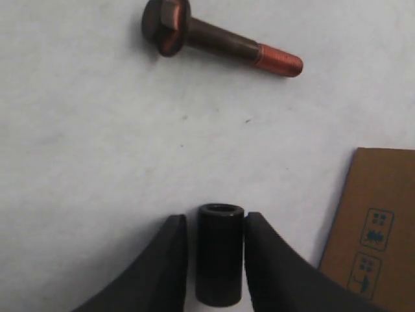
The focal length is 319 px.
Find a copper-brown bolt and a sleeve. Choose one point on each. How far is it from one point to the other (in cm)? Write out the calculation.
Copper-brown bolt: at (217, 40), depth ≈ 11.0 cm
Sleeve: at (219, 259), depth ≈ 11.0 cm
Offset across the image ≈ 7.5 cm
Depth offset = 11.0 - 11.0 = 0.0 cm
Distance = √(offset across the image² + depth offset²) = √(7.5² + 0.0²) = 7.5 cm
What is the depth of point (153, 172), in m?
0.108
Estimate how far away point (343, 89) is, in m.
0.151
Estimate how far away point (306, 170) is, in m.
0.141
